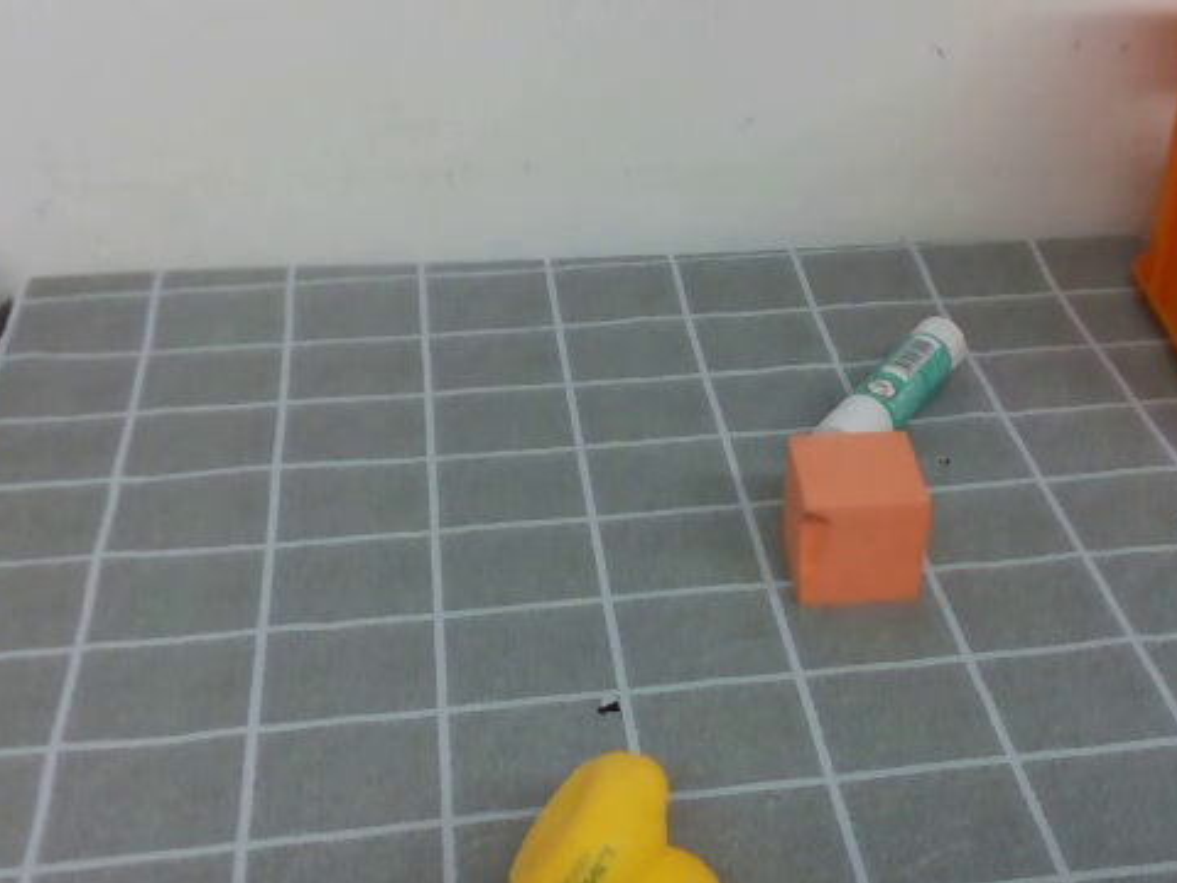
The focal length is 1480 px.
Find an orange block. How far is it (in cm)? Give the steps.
Pixel: (857, 501)
Opposite edges: (855, 436), (860, 602)
Apparent size = sqrt((860 - 855)^2 + (602 - 436)^2) = 166 px
Real size: about 5.1 cm
Distance = focal length * real size / apparent size = 1480 * 5.1 / 166 = 45.5 cm
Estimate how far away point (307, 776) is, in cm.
39.0
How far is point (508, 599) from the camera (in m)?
0.447
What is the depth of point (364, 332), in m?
0.568
